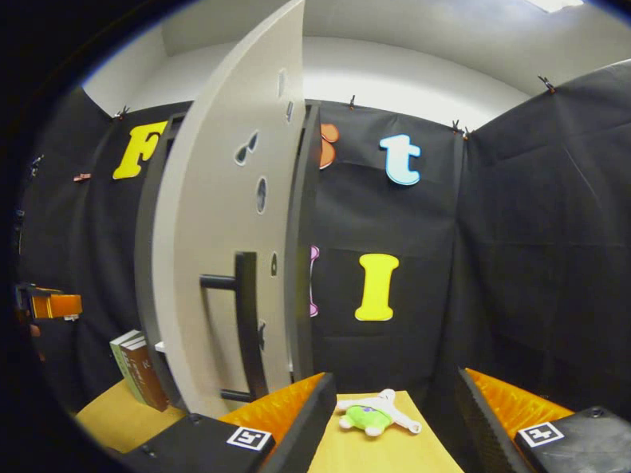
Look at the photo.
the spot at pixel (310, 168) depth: 533 millimeters
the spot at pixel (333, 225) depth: 910 millimeters
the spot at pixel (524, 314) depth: 526 millimeters
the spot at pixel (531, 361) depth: 442 millimeters
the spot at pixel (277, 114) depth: 307 millimeters
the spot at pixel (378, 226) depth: 919 millimeters
